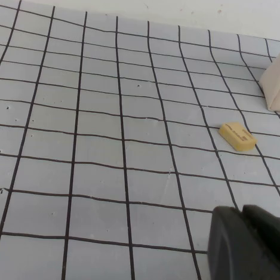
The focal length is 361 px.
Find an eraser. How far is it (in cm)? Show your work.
Location: (237, 136)
Endpoints: (224, 123), (251, 150)
Apparent span = √((251 − 224)² + (150 − 123)²) = 38 px
Actual span ≈ 4.2 cm
Distance = focal length × actual span / apparent span = 361 × 4.2 / 38 = 39.9 cm
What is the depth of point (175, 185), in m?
0.351
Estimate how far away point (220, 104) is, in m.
0.471
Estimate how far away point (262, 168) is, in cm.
39.5
